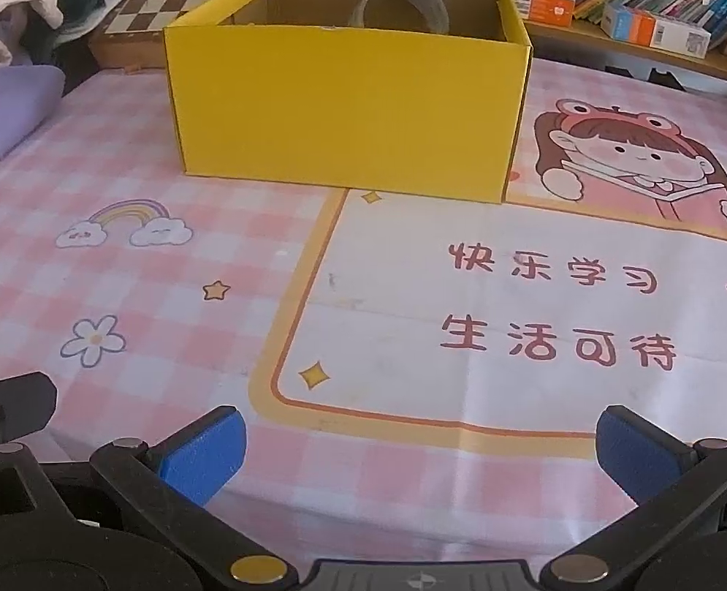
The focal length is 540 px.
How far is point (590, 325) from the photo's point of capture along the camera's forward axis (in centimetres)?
29.1

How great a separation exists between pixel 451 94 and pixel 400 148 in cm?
5.1

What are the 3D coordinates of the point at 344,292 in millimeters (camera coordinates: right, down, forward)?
(-11, -2, 308)

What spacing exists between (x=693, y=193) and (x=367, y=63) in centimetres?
29.7

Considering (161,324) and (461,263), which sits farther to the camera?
(461,263)

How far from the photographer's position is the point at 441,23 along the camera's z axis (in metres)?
0.445

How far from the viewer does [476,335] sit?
0.286m

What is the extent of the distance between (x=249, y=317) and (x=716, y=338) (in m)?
0.276

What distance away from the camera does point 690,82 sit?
602 millimetres

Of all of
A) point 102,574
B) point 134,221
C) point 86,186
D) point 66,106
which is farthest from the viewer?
point 66,106

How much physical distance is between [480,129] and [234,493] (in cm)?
25.7

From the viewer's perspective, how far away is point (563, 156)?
429 millimetres

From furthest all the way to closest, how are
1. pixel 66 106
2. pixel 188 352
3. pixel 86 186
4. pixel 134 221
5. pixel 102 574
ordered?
pixel 66 106, pixel 86 186, pixel 134 221, pixel 188 352, pixel 102 574

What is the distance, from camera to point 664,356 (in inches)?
10.73

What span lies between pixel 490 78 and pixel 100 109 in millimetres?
397

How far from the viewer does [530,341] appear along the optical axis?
0.283 meters

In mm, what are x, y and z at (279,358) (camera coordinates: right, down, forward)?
(-43, 32, 274)

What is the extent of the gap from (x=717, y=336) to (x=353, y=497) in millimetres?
235

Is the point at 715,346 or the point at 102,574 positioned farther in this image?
the point at 715,346

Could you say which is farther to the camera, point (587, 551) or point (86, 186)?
point (86, 186)

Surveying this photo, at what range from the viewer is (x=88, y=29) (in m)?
0.545

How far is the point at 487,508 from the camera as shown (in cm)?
21.5

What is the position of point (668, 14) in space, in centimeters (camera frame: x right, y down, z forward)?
(41.3, -38.8, 59.4)
